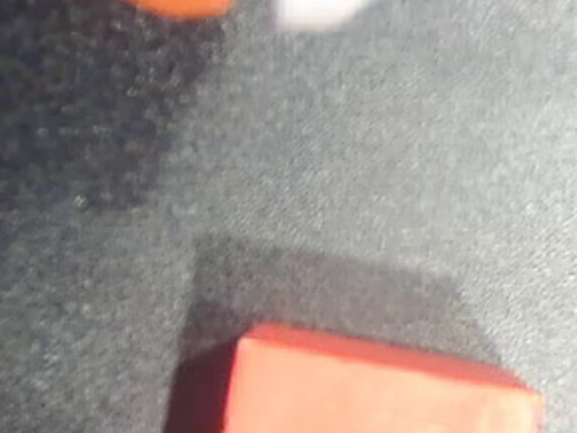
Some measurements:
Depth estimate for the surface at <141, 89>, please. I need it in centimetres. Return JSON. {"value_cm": 10.7}
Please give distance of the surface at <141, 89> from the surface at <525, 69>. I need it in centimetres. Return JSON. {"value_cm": 3.2}
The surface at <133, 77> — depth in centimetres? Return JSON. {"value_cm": 10.7}
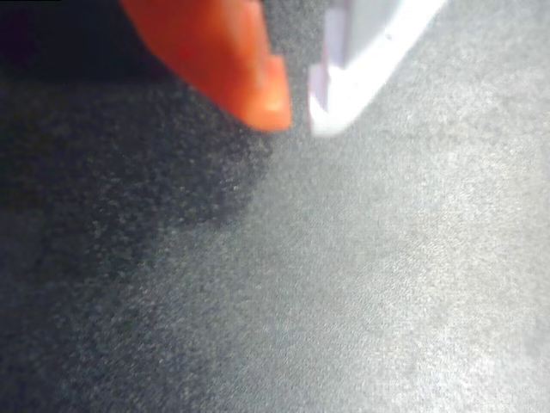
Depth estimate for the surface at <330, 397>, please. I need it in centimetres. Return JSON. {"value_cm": 10.3}
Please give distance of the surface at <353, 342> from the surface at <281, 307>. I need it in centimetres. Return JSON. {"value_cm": 1.5}
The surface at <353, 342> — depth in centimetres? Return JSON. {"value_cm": 10.4}
